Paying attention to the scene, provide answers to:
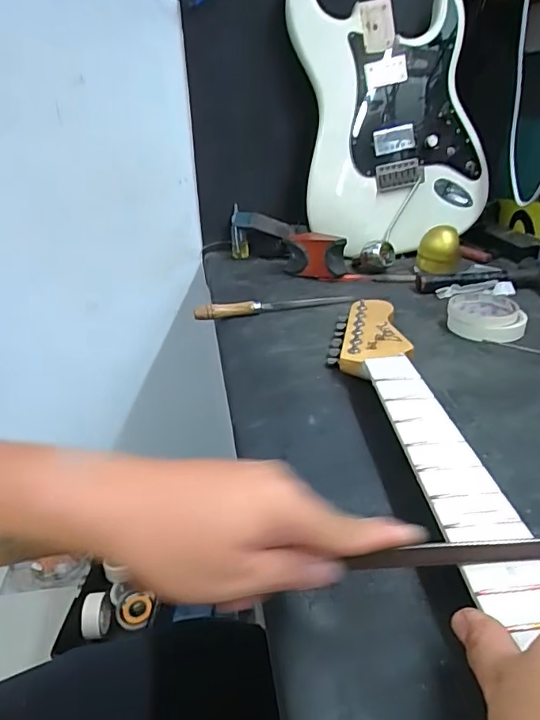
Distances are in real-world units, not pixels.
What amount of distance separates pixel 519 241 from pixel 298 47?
498 mm

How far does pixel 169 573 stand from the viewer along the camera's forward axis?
232 millimetres

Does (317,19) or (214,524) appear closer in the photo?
(214,524)

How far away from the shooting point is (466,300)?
657mm

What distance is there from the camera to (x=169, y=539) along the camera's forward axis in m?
0.232

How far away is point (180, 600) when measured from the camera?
233 millimetres

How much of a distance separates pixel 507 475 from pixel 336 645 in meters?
0.206

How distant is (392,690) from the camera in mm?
247

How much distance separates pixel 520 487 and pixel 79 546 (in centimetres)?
31.7

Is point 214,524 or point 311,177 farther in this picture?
point 311,177

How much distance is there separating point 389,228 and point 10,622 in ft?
3.960

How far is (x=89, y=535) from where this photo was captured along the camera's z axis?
0.238 meters

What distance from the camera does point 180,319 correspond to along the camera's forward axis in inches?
42.74

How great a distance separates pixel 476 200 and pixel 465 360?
1.497 feet

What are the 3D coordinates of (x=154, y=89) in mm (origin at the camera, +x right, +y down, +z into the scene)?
(-205, -480, 903)

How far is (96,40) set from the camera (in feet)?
2.667

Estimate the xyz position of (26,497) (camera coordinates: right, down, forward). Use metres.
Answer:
(-0.121, 0.068, 0.244)

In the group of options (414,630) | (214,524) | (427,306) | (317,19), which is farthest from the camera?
(317,19)

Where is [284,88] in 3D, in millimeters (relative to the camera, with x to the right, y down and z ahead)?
(26, -478, 894)

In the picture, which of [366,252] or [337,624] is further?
[366,252]

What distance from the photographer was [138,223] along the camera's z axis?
1.024 meters

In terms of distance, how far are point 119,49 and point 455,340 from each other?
71.0 cm

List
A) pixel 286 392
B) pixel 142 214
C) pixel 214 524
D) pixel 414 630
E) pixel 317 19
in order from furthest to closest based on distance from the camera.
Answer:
1. pixel 142 214
2. pixel 317 19
3. pixel 286 392
4. pixel 414 630
5. pixel 214 524
